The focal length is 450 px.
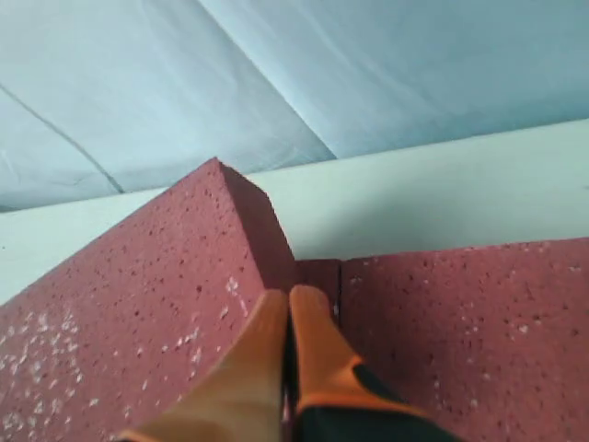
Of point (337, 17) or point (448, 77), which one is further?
point (448, 77)

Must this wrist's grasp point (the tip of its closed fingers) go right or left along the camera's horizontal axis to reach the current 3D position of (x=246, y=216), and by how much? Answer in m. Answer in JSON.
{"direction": "left", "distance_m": 0.021}

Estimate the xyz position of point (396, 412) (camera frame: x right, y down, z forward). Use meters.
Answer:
(0.015, 0.030, 0.067)

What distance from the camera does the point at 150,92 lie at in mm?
285

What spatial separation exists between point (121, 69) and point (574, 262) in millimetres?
249

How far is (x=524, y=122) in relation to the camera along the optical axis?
27.7 centimetres

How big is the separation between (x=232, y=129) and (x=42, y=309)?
0.518 ft

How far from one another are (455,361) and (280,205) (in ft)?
0.533

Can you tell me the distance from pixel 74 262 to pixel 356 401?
0.212 meters

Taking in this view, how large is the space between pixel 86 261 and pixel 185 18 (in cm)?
13.4

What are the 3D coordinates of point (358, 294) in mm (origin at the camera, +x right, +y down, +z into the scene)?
(31, 43, 214)

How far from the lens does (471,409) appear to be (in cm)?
17.6

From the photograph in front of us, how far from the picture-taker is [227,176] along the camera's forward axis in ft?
0.716

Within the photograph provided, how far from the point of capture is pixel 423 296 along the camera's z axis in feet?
0.655

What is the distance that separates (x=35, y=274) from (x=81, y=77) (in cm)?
21.8

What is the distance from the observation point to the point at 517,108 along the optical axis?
268 mm

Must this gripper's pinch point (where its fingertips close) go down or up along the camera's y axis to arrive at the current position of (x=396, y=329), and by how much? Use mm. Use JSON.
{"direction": "down", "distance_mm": 24}

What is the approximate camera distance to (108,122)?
0.321 m

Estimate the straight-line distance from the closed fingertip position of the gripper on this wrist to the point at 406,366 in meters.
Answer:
0.094

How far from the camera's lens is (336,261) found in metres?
0.226

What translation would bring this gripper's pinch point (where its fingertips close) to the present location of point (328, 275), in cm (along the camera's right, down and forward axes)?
(1.8, 0.4, 10.4)

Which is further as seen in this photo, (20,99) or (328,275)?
(20,99)

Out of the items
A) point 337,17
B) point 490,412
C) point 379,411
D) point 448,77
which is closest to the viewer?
point 379,411

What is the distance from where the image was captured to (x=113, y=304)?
21.4 centimetres

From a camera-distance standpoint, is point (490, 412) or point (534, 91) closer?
point (490, 412)

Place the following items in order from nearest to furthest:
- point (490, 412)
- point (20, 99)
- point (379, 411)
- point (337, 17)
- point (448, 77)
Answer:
point (379, 411), point (490, 412), point (337, 17), point (448, 77), point (20, 99)

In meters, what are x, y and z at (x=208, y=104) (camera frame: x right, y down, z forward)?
(-0.054, -0.063, 0.292)
